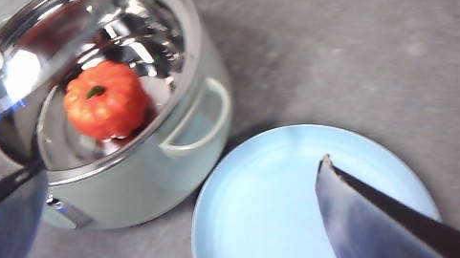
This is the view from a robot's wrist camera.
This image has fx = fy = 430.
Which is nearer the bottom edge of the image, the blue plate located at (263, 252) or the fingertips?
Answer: the blue plate located at (263, 252)
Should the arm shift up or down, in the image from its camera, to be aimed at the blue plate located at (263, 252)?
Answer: down
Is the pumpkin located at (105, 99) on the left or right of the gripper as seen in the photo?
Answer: left
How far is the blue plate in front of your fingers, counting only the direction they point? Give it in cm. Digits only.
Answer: 18.7
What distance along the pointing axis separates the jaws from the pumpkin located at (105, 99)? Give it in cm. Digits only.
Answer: 25.3
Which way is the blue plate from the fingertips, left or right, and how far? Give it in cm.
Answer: 7.1 right
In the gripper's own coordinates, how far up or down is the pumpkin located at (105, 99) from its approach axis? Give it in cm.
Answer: 8.2 down
